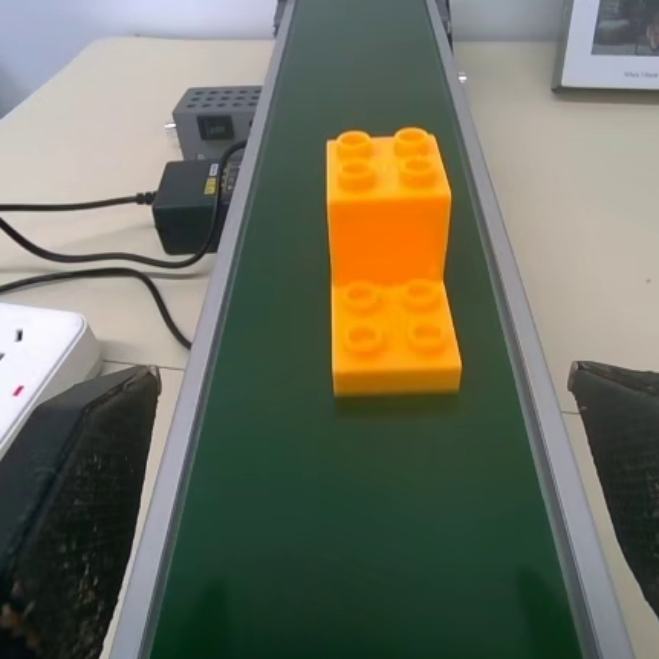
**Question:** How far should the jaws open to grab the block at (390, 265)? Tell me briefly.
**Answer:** 29 mm or so.

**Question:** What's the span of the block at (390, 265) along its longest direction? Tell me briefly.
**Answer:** Somewhere around 68 mm.

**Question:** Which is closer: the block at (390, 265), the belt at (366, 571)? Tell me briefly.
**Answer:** The belt, I think.

